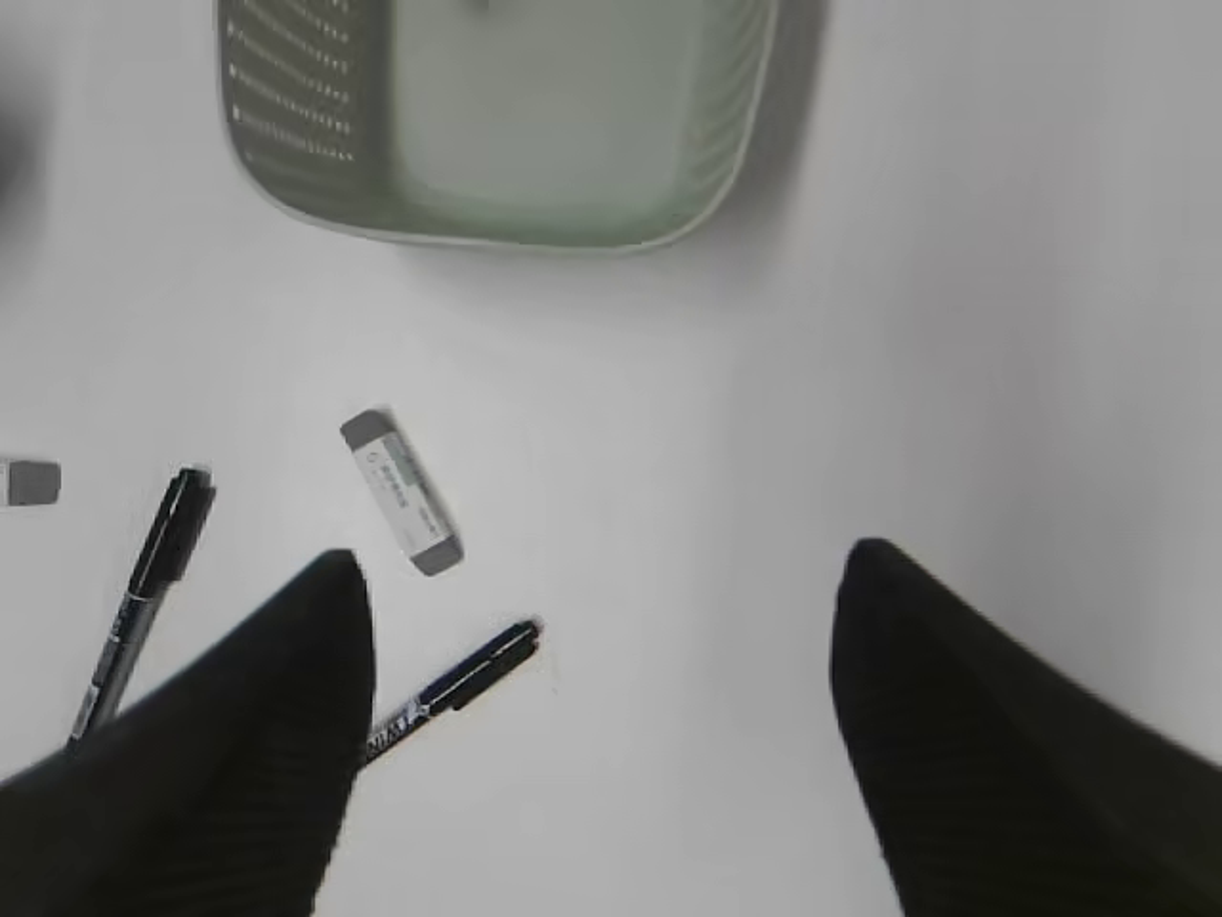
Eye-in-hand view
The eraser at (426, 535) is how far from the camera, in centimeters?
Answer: 34.0 cm, roughly.
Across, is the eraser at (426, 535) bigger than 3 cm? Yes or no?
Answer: no
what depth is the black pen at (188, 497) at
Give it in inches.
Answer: 13.4 in, roughly.
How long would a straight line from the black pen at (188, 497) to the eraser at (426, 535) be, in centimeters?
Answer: Estimated: 8.7 cm.
